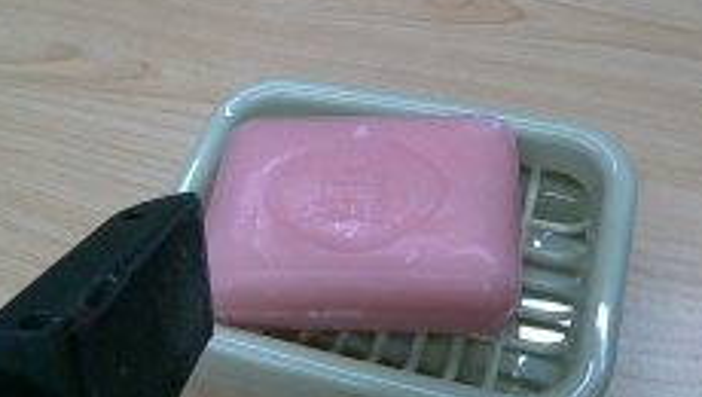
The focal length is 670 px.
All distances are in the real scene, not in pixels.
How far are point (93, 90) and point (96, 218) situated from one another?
0.059 meters

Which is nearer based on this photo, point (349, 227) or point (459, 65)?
point (349, 227)

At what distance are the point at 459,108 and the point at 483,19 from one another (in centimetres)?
7.6

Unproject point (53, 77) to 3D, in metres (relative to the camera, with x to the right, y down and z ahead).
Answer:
(-0.114, -0.047, 0.269)

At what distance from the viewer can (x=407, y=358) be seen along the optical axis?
0.167 m

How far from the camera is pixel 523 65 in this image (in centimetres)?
23.1

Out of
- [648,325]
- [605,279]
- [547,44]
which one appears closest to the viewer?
[605,279]

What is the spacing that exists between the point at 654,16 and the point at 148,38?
0.636 ft

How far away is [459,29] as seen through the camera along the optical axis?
245 millimetres

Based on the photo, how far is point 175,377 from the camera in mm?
87

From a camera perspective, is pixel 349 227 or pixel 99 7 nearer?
pixel 349 227

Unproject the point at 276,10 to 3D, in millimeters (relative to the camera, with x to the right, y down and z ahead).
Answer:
(-29, -74, 267)

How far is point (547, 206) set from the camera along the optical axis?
18.0 cm

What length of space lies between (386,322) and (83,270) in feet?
0.295

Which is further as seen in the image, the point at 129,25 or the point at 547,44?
the point at 129,25

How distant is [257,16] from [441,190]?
0.468ft

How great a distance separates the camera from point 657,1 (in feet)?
0.772

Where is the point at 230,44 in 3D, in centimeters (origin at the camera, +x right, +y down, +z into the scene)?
(-4.6, -5.9, 26.2)

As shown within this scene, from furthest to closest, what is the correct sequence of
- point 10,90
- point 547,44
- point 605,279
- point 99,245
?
point 10,90 > point 547,44 > point 605,279 > point 99,245

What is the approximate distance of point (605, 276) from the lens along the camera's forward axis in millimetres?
151

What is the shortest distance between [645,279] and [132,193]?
0.546 ft

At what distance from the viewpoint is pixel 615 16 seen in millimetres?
235

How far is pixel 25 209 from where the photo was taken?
23.6cm
